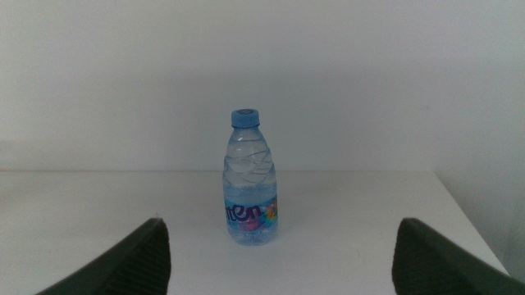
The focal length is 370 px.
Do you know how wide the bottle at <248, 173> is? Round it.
A grasp on the bottle at <248, 173> requires a jaw opening of about 6 cm.
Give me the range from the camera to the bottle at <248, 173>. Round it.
The range from the camera to the bottle at <248, 173> is 42 cm.
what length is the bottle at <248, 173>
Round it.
The longest visible dimension of the bottle at <248, 173> is 16 cm.
